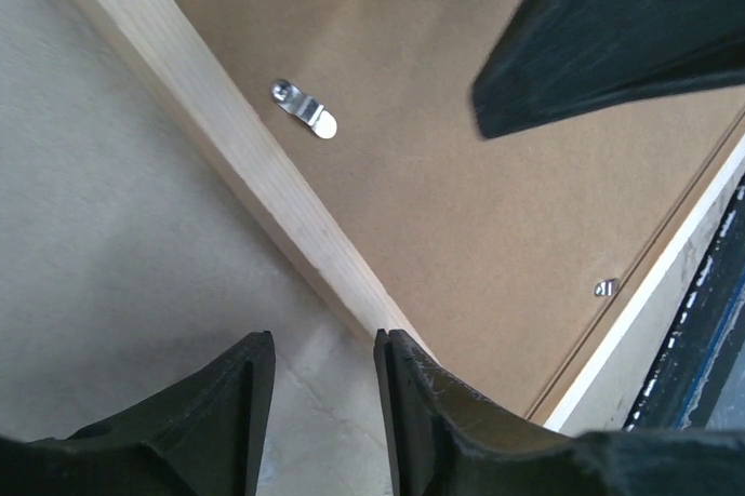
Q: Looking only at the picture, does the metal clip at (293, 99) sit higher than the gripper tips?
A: yep
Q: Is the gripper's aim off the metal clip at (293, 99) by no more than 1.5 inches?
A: nope
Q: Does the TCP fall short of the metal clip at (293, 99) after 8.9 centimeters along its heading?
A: nope
